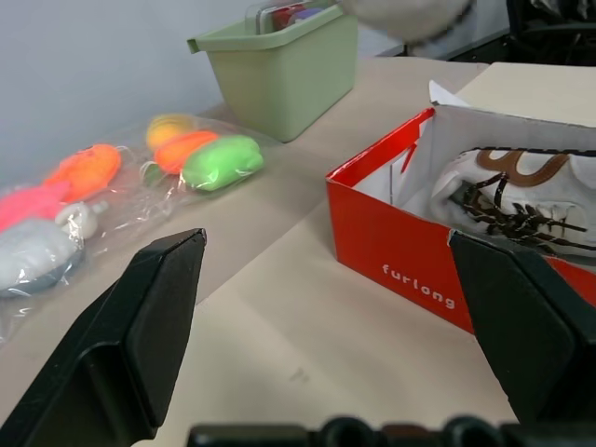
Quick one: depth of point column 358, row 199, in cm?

24.4 centimeters.

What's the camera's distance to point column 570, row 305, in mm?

63 millimeters.

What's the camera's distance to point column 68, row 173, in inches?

18.6 inches.

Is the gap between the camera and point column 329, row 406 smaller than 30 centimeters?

Yes.

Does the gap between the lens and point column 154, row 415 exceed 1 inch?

Yes.

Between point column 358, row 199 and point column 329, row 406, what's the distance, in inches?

5.1 inches.

